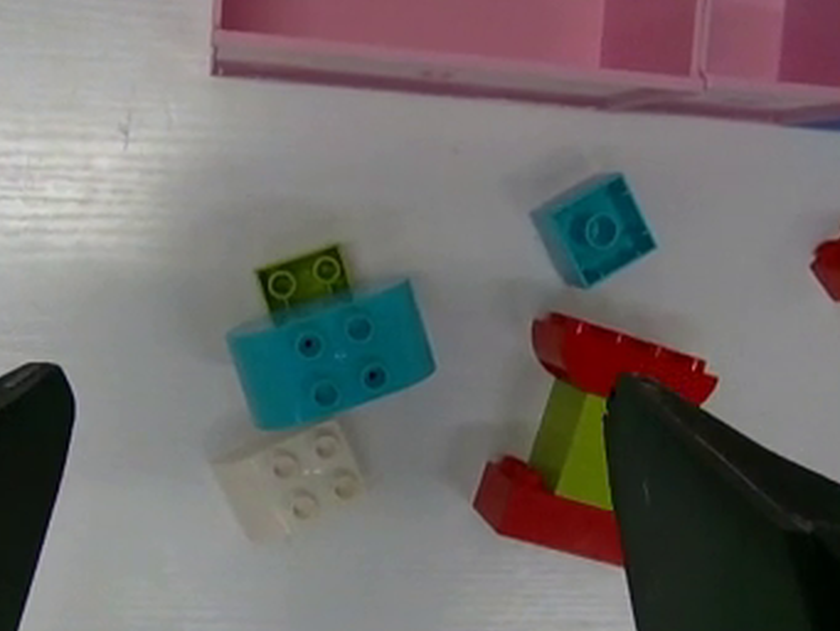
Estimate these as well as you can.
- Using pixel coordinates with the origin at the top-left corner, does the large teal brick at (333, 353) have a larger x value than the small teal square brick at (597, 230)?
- No
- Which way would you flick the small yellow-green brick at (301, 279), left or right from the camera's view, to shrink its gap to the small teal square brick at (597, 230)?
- Right
